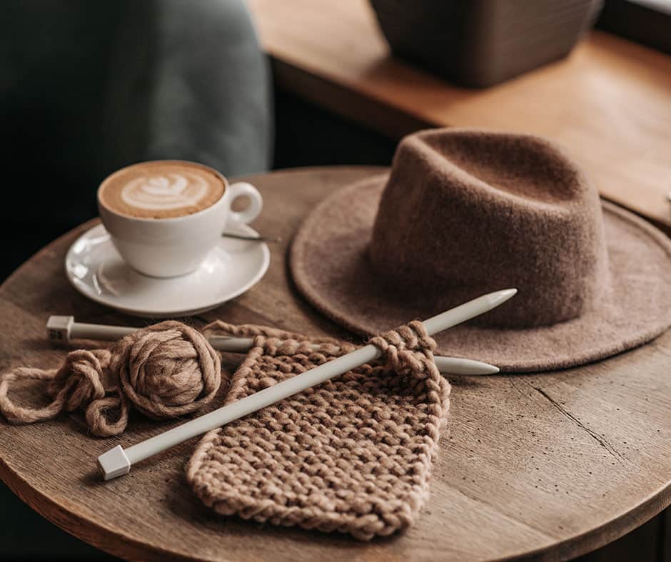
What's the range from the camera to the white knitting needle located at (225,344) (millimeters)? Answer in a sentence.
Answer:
The white knitting needle located at (225,344) is at a depth of 906 mm.
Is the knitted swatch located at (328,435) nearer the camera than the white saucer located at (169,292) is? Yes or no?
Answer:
Yes
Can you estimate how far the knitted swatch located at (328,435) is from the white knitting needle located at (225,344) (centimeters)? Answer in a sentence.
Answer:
In the real scene, the white knitting needle located at (225,344) and the knitted swatch located at (328,435) are separated by 11.9 cm, point to point.
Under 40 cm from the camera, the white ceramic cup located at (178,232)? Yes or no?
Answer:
No
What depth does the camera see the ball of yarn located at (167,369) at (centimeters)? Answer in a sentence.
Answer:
The ball of yarn located at (167,369) has a depth from the camera of 83.7 cm.
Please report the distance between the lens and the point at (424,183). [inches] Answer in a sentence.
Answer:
Along the camera's viewing axis, the point at (424,183) is 36.9 in out.
